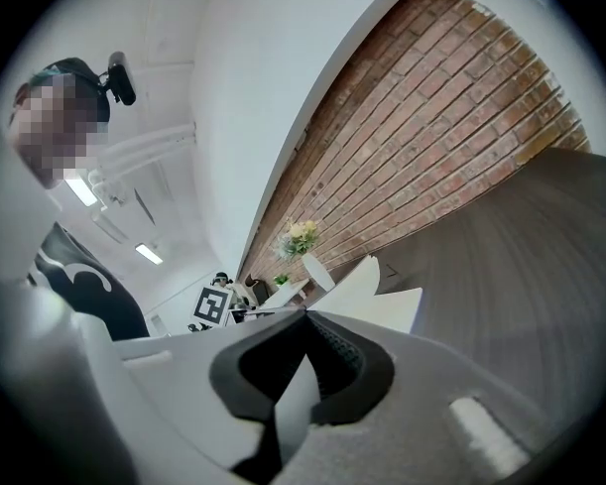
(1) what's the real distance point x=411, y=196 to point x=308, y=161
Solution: Approximately 519 mm.
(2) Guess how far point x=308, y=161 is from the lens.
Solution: Approximately 727 mm.
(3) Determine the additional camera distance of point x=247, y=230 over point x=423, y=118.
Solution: Approximately 1098 mm.
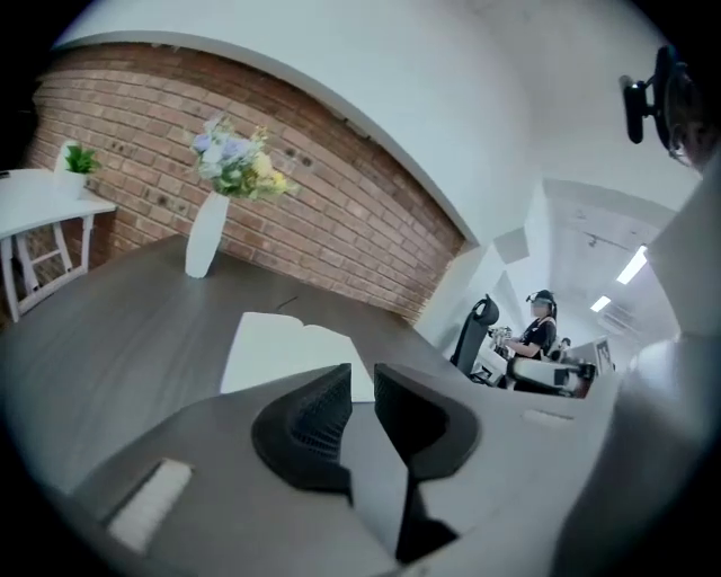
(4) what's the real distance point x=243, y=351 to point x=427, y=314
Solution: Approximately 1106 mm.
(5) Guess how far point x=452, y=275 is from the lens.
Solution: Approximately 1075 mm.
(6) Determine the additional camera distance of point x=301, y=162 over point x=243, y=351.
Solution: Approximately 280 mm.
